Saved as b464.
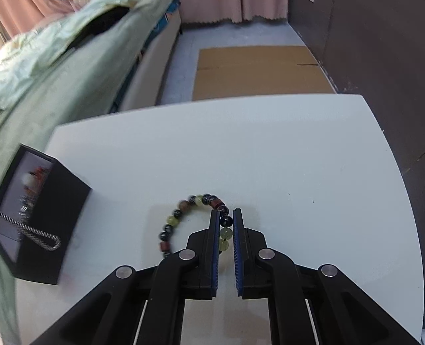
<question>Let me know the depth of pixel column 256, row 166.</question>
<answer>about 0.176 m</answer>
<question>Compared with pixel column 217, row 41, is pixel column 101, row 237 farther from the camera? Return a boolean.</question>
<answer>false</answer>
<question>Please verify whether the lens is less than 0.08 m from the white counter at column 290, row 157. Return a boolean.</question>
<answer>false</answer>
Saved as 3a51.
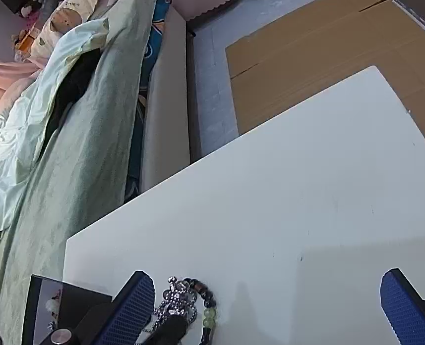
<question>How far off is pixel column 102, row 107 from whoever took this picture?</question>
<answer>about 0.664 m</answer>
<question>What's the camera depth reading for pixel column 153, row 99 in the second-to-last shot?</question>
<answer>about 0.745 m</answer>
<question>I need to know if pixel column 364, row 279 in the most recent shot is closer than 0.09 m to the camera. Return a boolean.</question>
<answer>false</answer>
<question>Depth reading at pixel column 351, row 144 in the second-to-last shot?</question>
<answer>about 0.168 m</answer>
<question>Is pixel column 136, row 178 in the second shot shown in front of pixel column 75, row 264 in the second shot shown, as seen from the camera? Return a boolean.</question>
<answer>false</answer>
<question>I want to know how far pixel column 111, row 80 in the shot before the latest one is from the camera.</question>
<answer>about 0.439 m</answer>
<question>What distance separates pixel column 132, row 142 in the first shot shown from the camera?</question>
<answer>about 0.212 m</answer>
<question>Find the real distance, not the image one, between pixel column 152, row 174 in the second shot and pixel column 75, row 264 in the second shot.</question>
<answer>about 0.355 m</answer>
